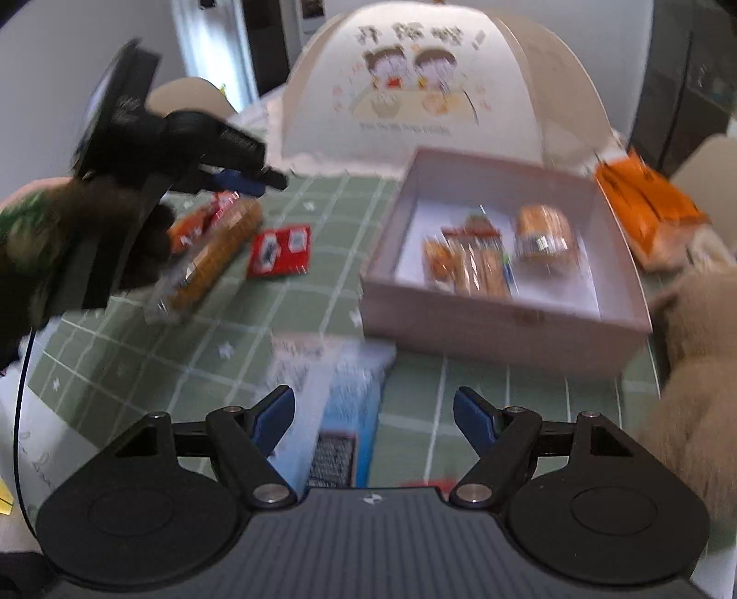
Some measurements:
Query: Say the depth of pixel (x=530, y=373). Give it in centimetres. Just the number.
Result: 23.1
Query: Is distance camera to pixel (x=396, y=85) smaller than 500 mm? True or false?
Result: True.
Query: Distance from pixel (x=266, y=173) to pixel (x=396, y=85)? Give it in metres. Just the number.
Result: 0.248
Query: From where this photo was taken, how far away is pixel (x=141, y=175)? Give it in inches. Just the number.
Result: 7.3
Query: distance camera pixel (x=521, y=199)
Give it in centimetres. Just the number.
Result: 32.5
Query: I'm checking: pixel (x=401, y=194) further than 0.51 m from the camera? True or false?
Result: False.
